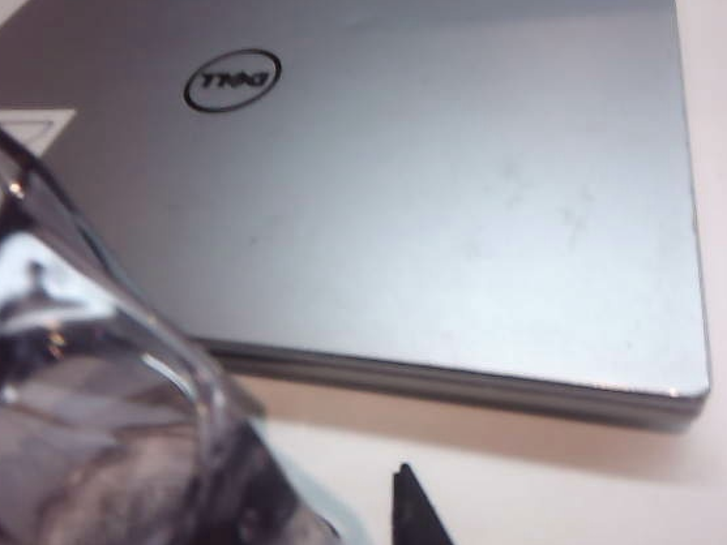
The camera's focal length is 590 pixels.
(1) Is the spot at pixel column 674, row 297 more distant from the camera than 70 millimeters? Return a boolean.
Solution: true
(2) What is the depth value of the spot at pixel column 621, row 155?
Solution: From the lens, the spot at pixel column 621, row 155 is about 168 millimeters away.
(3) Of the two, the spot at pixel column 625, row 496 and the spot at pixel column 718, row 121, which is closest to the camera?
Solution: Of the spot at pixel column 625, row 496 and the spot at pixel column 718, row 121, the one in front from the camera's view is the spot at pixel column 625, row 496.
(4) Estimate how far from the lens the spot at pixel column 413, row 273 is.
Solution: The depth of the spot at pixel column 413, row 273 is 159 millimeters.
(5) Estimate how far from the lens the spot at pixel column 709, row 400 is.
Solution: The z-distance from the camera to the spot at pixel column 709, row 400 is 142 millimeters.
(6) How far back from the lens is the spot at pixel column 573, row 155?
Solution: Along the camera's viewing axis, the spot at pixel column 573, row 155 is 172 millimeters out.
